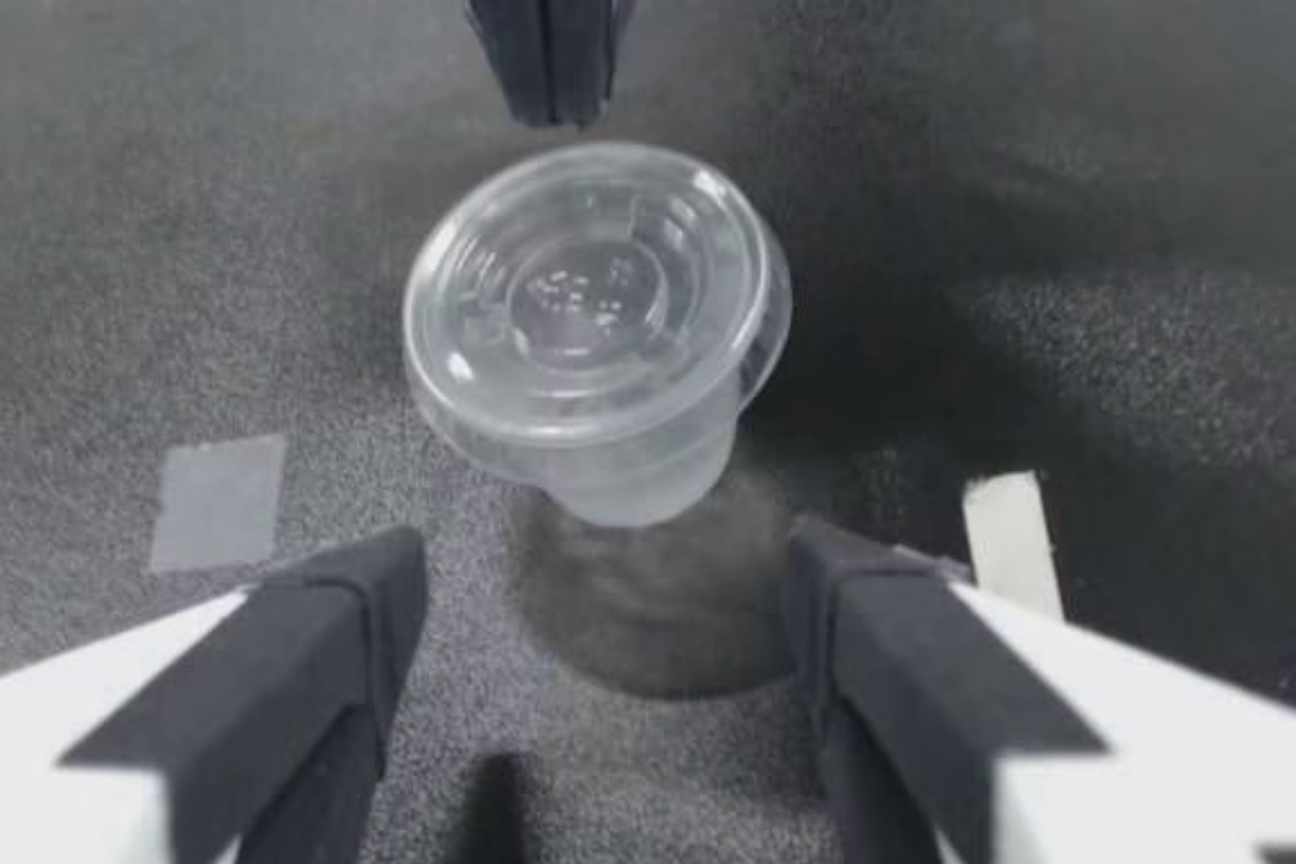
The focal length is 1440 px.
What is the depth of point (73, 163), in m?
0.250
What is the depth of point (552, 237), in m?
0.165
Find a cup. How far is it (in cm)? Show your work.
Pixel: (592, 316)
Edges: (512, 480), (675, 153)
Span in the image = √((675 − 512)² + (480 − 153)²) = 365 px
Physical span ≈ 4.2 cm
Depth = focal length × physical span / span in the image = 1440 × 4.2 / 365 = 16.6 cm
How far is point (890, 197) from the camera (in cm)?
20.7
